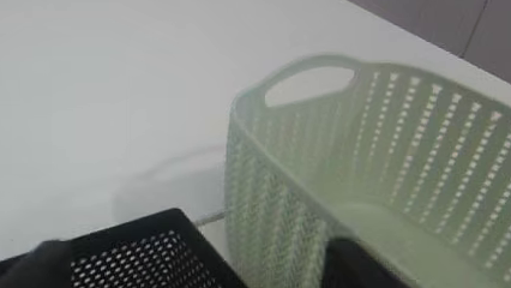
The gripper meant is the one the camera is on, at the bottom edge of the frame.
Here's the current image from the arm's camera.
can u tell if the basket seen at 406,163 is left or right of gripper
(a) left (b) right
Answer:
(b) right
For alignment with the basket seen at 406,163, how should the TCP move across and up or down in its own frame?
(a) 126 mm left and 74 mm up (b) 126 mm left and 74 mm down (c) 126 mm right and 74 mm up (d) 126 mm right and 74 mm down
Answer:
(d) 126 mm right and 74 mm down
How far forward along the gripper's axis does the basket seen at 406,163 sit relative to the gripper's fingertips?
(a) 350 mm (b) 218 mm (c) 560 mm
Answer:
(b) 218 mm
